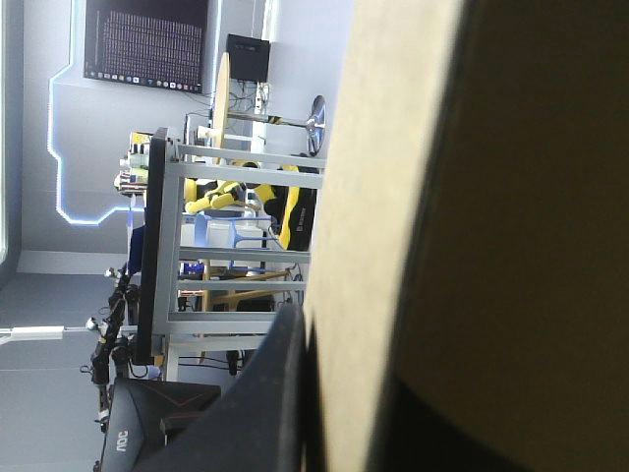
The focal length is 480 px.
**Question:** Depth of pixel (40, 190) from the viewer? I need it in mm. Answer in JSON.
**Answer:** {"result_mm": 6249}

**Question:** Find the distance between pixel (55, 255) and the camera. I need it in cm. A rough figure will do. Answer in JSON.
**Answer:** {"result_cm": 648}

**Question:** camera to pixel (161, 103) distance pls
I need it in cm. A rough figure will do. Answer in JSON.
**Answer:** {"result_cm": 627}

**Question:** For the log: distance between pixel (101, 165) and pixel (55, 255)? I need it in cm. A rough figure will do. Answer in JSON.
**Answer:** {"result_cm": 135}

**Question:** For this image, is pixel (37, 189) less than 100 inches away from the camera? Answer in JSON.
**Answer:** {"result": false}

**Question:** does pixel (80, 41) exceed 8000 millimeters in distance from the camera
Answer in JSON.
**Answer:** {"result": false}

